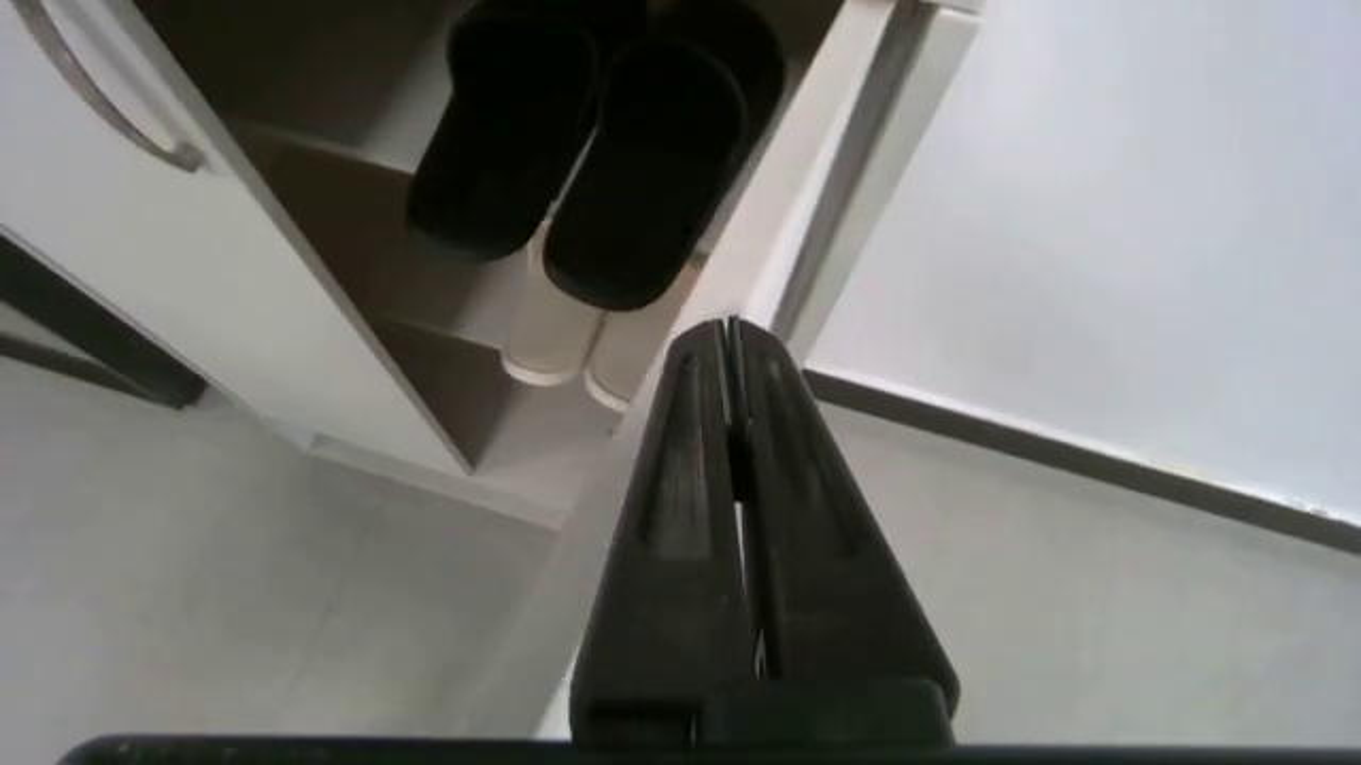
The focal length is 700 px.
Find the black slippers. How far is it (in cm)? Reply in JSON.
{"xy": [660, 160], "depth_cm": 41.6}
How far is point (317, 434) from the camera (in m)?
0.948
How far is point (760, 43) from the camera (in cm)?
44.8
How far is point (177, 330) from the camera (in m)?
0.624
